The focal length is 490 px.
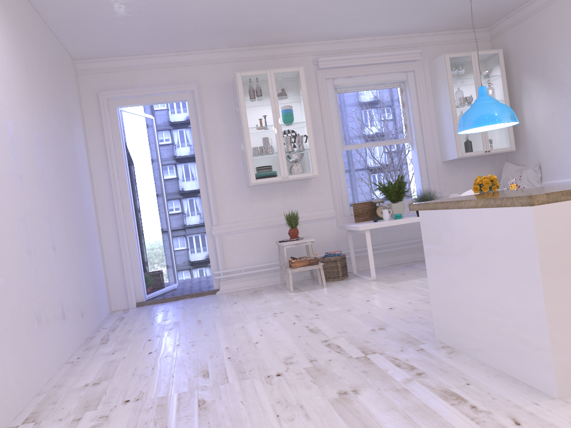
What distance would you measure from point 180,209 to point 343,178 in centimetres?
395

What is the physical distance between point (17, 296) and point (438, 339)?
8.35ft

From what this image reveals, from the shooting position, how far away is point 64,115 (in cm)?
481

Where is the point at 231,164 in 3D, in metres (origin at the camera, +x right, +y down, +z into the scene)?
(-0.66, -0.61, 6.05)

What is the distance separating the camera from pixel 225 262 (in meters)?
6.03

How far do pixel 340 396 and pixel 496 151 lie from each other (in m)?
4.88

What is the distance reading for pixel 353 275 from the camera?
5.94 m

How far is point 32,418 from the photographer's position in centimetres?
264

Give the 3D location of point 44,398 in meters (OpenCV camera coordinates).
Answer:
(-1.44, 1.10, 2.95)

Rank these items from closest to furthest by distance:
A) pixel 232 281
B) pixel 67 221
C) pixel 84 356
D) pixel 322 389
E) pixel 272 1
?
pixel 322 389
pixel 84 356
pixel 67 221
pixel 272 1
pixel 232 281

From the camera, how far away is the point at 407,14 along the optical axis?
5.68 metres

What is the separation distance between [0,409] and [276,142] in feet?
13.0

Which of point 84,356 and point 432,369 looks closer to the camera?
point 432,369

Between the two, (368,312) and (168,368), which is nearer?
(168,368)

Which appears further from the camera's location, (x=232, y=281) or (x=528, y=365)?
(x=232, y=281)

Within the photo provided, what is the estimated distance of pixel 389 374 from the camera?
8.38ft

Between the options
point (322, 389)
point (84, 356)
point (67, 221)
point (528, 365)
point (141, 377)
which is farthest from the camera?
point (67, 221)

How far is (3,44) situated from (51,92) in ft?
3.66

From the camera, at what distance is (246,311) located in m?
4.70

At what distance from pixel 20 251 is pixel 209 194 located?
3.01 meters

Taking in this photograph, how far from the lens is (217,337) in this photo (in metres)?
3.83

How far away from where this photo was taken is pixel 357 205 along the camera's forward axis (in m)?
6.01

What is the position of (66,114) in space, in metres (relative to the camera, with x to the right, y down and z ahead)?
(-2.18, -0.99, 4.91)
